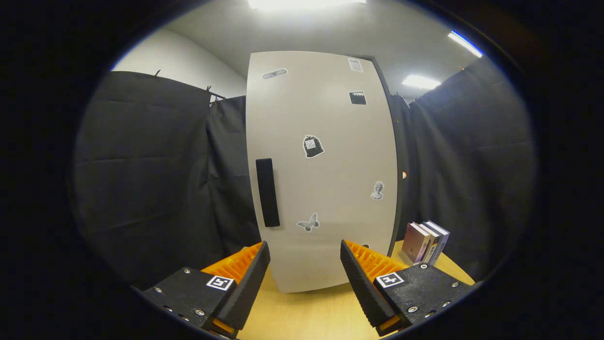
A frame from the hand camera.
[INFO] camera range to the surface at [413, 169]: 105.4 cm.
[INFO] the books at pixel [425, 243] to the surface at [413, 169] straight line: 85.2 cm.
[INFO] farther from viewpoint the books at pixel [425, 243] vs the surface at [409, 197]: The surface at [409, 197].
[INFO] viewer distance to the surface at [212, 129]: 103.3 cm.
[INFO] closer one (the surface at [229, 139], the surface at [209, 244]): The surface at [209, 244].
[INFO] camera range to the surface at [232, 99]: 120.9 cm.
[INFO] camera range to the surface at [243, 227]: 95.0 cm.
